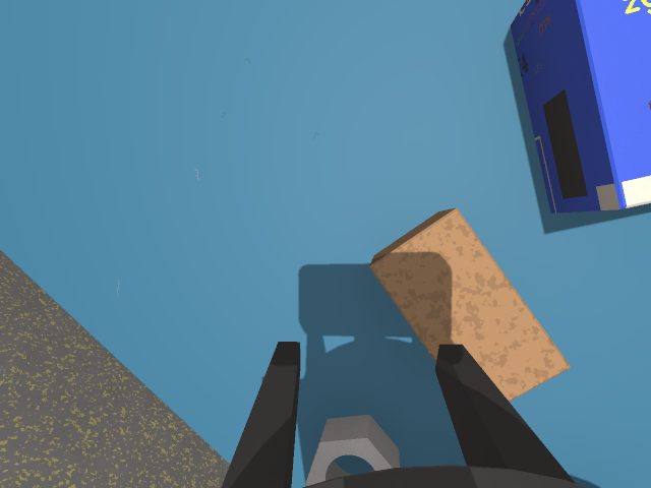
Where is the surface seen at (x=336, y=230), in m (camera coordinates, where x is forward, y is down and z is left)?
(0.179, -0.007, -0.005)

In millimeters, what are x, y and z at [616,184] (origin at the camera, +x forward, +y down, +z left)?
(112, -19, -91)

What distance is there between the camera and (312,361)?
0.608ft

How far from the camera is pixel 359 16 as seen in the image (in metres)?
0.171

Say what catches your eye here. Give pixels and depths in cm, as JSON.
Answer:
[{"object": "box", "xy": [466, 303], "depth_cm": 12.5}, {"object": "nut", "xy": [352, 441], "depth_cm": 16.3}]

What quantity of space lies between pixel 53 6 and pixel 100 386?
0.601 metres

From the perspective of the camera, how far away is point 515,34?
0.156 m

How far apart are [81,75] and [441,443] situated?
27.3 centimetres

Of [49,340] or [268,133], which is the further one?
[49,340]

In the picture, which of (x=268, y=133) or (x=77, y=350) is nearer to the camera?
(x=268, y=133)

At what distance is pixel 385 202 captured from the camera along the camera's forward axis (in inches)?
6.86

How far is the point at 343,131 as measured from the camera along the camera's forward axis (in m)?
0.176

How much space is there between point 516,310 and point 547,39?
0.329 ft

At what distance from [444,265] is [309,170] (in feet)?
0.282

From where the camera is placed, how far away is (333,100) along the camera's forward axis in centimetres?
17.6

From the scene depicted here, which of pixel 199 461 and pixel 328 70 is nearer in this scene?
pixel 328 70

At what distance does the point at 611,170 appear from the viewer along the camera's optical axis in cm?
11.3

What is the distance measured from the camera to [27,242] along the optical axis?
212 mm
